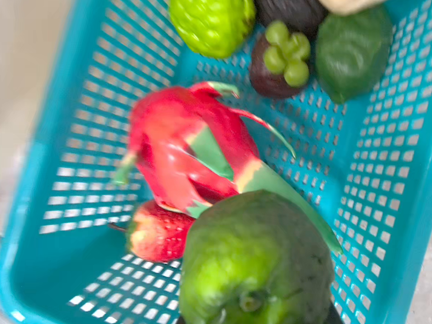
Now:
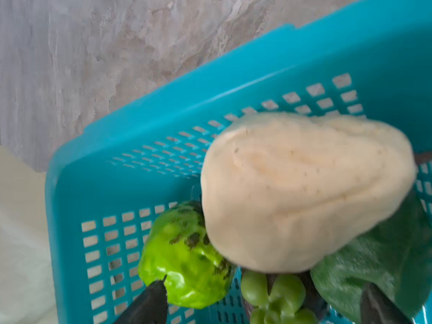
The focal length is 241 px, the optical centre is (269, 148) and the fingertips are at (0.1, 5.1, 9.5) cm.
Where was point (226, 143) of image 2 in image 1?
out of view
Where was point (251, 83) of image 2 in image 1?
out of view
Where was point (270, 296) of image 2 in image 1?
[292, 42]
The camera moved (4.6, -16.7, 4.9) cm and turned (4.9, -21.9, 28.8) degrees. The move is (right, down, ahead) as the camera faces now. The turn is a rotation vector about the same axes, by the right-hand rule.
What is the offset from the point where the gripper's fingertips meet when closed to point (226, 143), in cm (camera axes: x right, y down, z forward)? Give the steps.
In image 1: out of view, so can't triangulate
Depth by eye ≈ 9.7 cm
Right of the camera = (x − centre x) × depth ÷ focal length = (226 − 269) × 9.7 ÷ 241 = -1.7 cm
Down from the camera = (y − centre y) × depth ÷ focal length = (143 − 148) × 9.7 ÷ 241 = -0.2 cm
Offset = (right, down, depth) − fingertips = (-1.7, -0.2, 9.7) − (0.1, 5.1, 9.5) = (-1.8, -5.3, 0.2) cm
Between the fingers? no
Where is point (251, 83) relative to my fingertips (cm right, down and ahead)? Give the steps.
In image 1: out of view, so can't triangulate
Depth by eye ≈ 9.4 cm
Right of the camera = (x − centre x) × depth ÷ focal length = (251 − 269) × 9.4 ÷ 241 = -0.7 cm
Down from the camera = (y − centre y) × depth ÷ focal length = (83 − 148) × 9.4 ÷ 241 = -2.5 cm
Offset = (right, down, depth) − fingertips = (-0.7, -2.5, 9.4) − (0.1, 5.1, 9.5) = (-0.8, -7.6, -0.1) cm
Between the fingers? no
